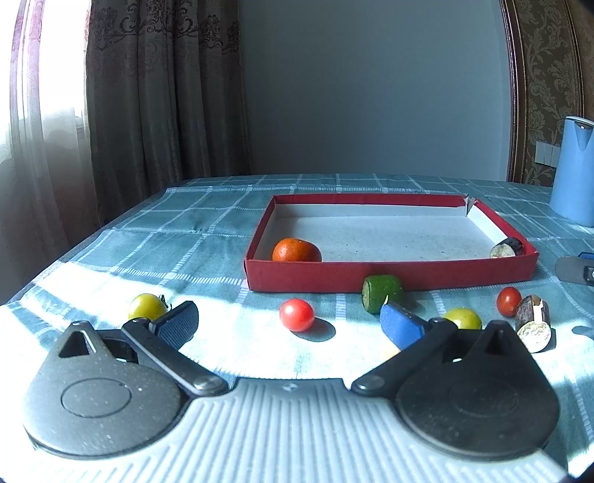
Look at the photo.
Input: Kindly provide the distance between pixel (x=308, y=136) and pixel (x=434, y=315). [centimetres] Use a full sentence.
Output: Measured in 3D, the distance from pixel (x=308, y=136) to pixel (x=434, y=315) is 117 cm.
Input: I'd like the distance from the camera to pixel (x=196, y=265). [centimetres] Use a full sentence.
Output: Along the camera's viewing axis, pixel (x=196, y=265) is 31 cm out.
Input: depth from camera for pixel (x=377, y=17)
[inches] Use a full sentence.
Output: Pixel (x=377, y=17) appears at a camera distance of 35 in.
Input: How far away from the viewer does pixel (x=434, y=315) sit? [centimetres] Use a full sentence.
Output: From the lens, pixel (x=434, y=315) is about 21 cm away.
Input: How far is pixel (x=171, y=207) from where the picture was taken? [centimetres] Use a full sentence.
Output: Looking through the camera, pixel (x=171, y=207) is about 50 cm away.
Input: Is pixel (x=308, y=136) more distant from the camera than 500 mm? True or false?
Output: true
